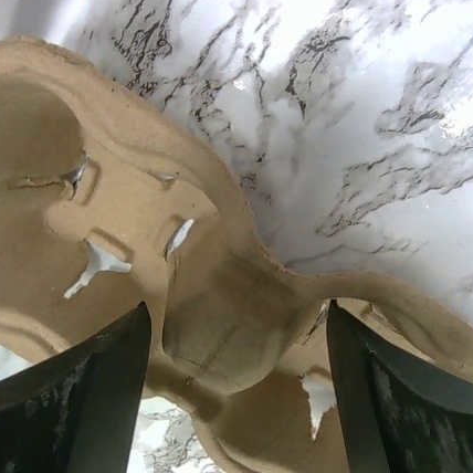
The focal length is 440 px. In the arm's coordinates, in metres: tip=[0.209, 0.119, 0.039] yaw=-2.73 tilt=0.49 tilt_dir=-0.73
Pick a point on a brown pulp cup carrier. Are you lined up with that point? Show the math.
Brown pulp cup carrier: pixel (13, 228)
Where the gripper would land: (238, 320)
Offset right in the picture: about -0.084 m
Offset up in the picture: about 0.028 m
Picture right, in the arm's axes = (cos(yaw), sin(yaw)) = (cos(-2.73), sin(-2.73)) = (-0.916, -0.400)
Picture up, in the arm's axes = (-sin(yaw), cos(yaw)) = (0.400, -0.916)
Move = offset right * picture right + offset up * picture up = -0.084 * (-0.916, -0.400) + 0.028 * (0.400, -0.916) = (0.088, 0.008) m
Goal = tip + move = (0.209, 0.119) + (0.088, 0.008) = (0.297, 0.127) m
Distance to move = sqrt(0.088^2 + 0.008^2) = 0.088 m
Lined up (within 0.02 m)? 0.088 >= 0.02, so no
